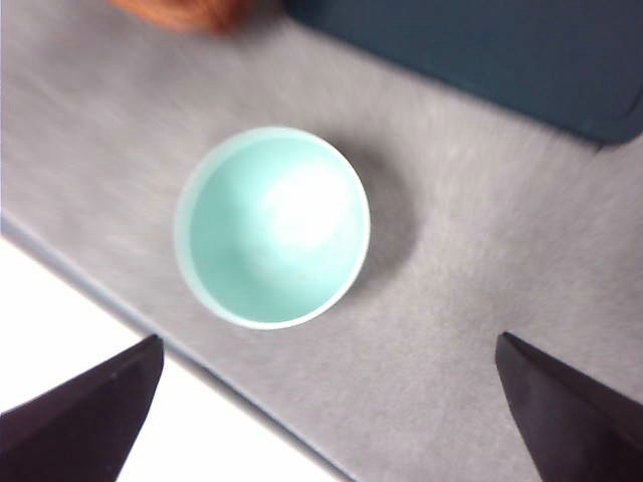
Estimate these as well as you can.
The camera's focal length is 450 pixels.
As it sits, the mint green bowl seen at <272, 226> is 55 mm tall.
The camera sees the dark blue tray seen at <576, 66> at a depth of 292 mm.
